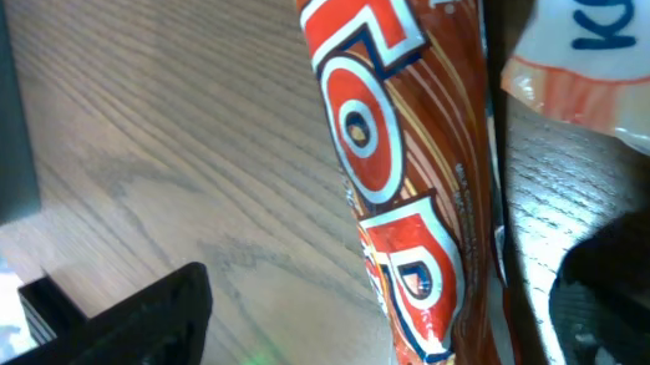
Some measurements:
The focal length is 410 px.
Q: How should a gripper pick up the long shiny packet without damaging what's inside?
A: Grip it gently across its narrow width near the middle, so that the contents aren't crushed and the wrapper doesn't tear.
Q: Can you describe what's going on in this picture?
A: A long, shiny brown wrapper with big red letters lies on a wooden surface, with part of a pale wrapper to its upper right. Dark, blurry shapes that look like gripper fingers reach in from the lower left and lower right. Another dark object is partly visible at the left edge.
Q: Relative to the gripper, where exactly is the red chocolate bar seen at (389, 143): left/right, above/below, ahead/behind?
A: Shift 3 millimeters right, 40 millimeters up and 5 millimeters back.
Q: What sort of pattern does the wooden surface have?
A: It has a grey-brown wood grain with fine, darker streaks running diagonally.
